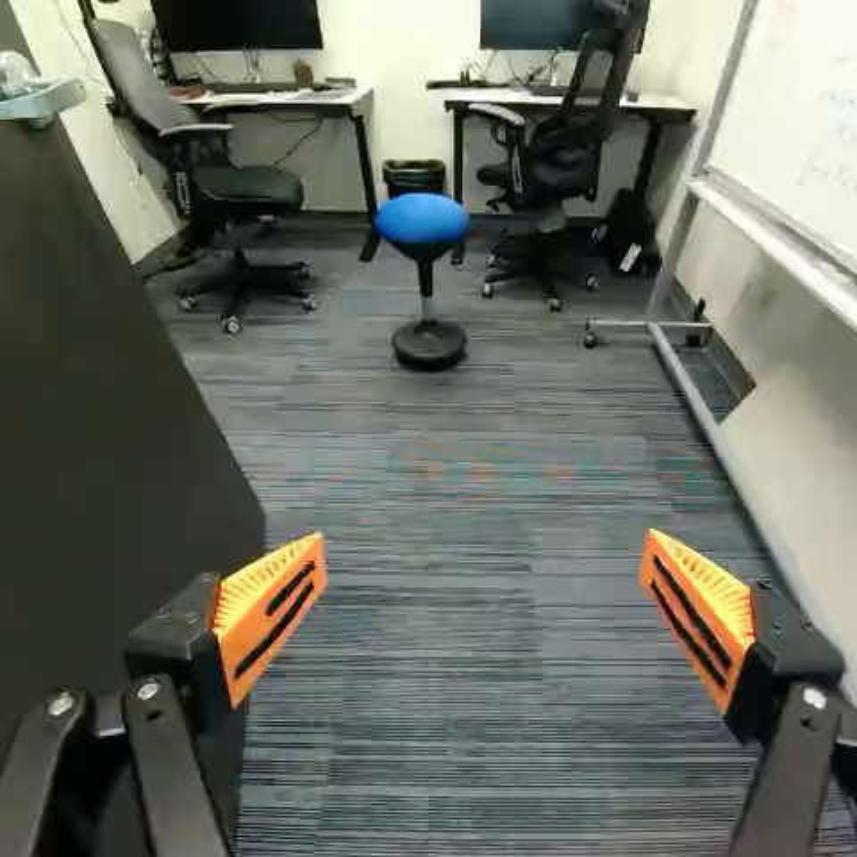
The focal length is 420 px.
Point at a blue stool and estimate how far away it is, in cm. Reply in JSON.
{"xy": [424, 224], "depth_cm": 139.7}
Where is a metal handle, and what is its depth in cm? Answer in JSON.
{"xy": [34, 99], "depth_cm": 45.2}
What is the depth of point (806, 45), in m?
0.981
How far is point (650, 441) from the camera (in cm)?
152.3
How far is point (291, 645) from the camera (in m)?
1.026
